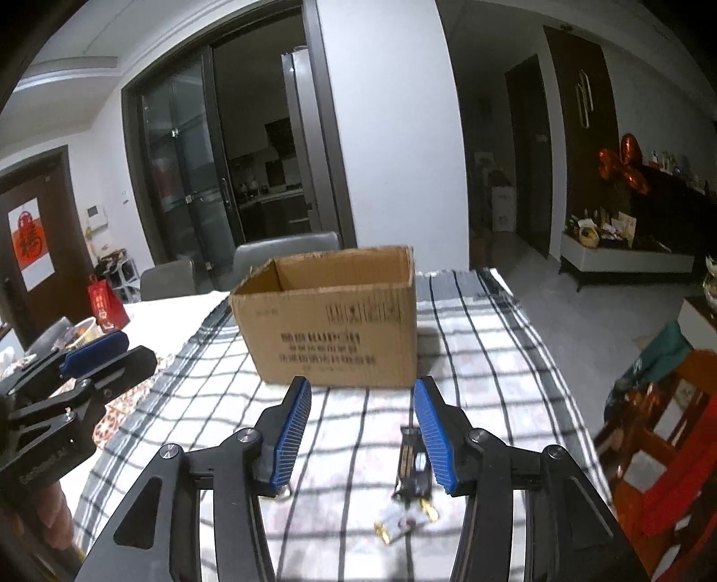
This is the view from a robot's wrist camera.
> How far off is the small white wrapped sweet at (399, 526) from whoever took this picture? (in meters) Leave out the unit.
0.193
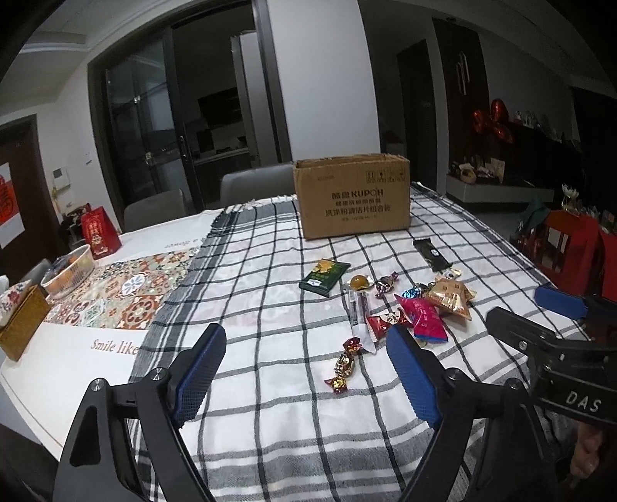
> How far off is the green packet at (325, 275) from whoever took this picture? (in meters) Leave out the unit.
0.372
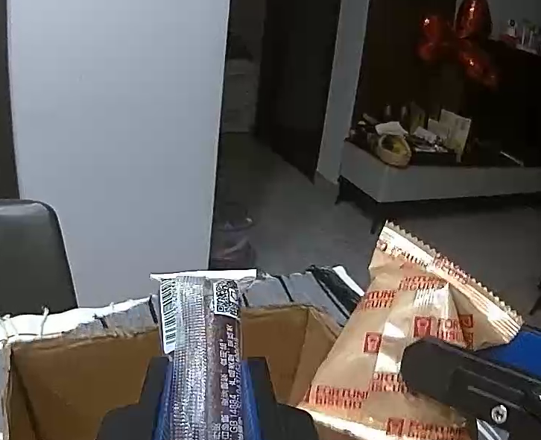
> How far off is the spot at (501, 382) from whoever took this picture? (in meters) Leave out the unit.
0.113
